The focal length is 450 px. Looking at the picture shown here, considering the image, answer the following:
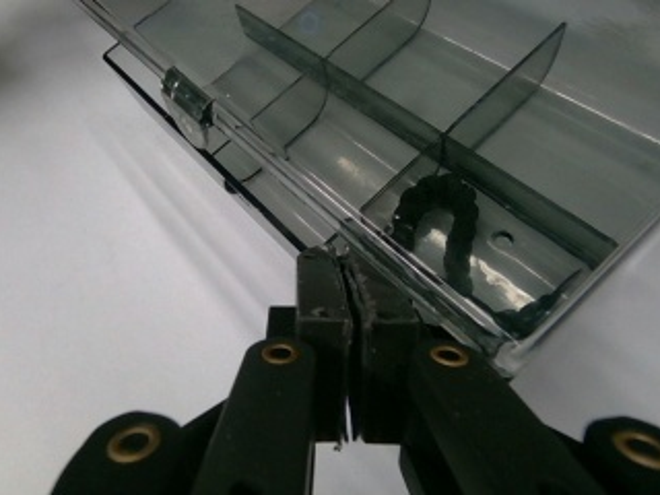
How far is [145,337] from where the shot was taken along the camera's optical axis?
16.7 cm

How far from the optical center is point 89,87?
23.9cm

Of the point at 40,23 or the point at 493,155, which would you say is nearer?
the point at 493,155

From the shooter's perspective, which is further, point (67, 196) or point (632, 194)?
point (67, 196)

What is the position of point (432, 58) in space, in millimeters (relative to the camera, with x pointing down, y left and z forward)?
(-81, -43, 195)

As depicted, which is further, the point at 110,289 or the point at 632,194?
the point at 110,289

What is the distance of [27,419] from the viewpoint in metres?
0.16

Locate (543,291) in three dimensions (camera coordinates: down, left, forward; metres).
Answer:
(0.014, -0.066, 0.145)

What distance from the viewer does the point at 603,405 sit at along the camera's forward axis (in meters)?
0.13

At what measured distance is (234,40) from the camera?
0.21m

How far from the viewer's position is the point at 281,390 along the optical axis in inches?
2.41

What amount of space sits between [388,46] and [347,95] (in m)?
0.03

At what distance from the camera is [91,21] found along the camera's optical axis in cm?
26.6

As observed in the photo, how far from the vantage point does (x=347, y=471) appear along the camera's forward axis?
135 millimetres

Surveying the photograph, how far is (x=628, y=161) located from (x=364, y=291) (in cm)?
12.5

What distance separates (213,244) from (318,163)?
5.4 centimetres

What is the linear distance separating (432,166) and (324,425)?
0.11 m

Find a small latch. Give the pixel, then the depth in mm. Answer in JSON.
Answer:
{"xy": [188, 100], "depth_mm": 132}
